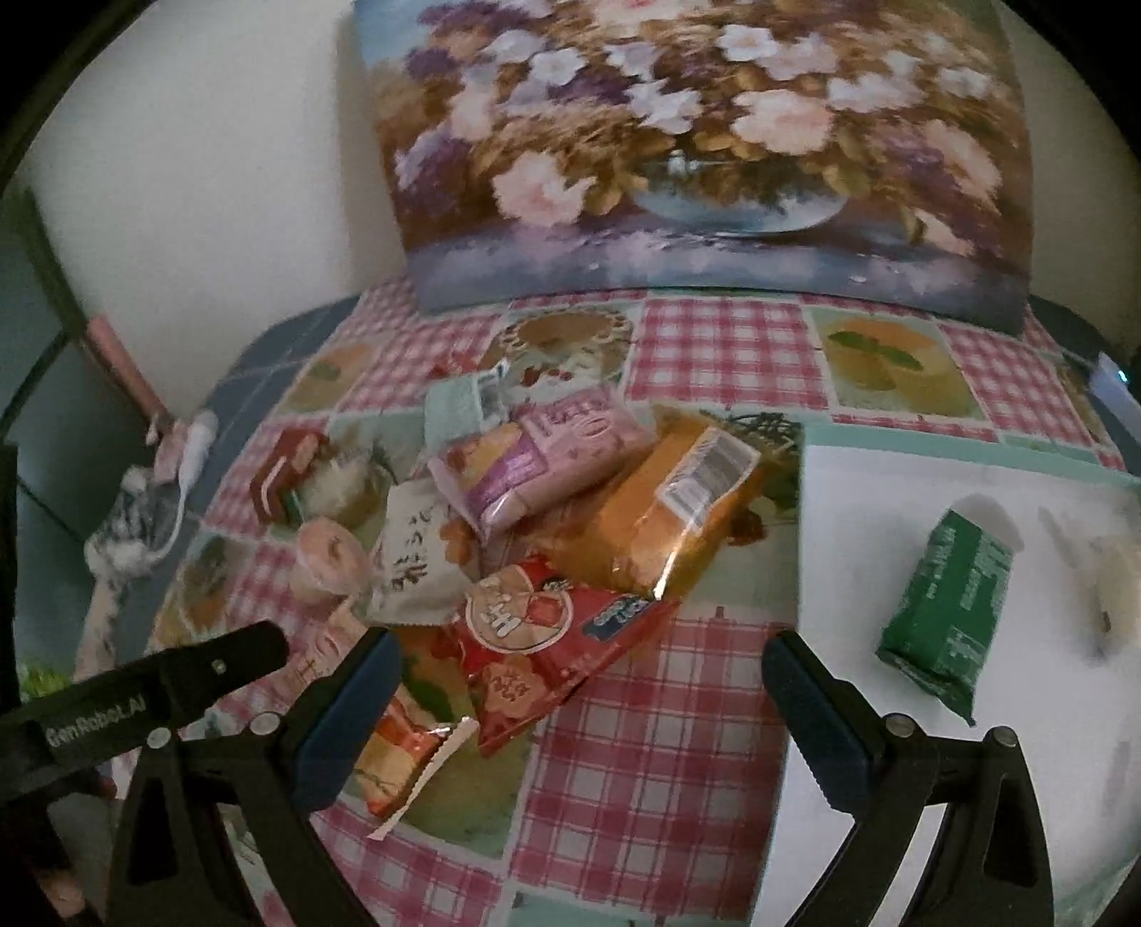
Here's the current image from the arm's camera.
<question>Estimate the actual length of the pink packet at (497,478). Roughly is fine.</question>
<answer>About 10 centimetres.</answer>
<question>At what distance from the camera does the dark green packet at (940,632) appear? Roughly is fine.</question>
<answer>About 11 centimetres.</answer>
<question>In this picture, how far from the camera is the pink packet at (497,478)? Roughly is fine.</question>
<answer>About 19 centimetres.</answer>
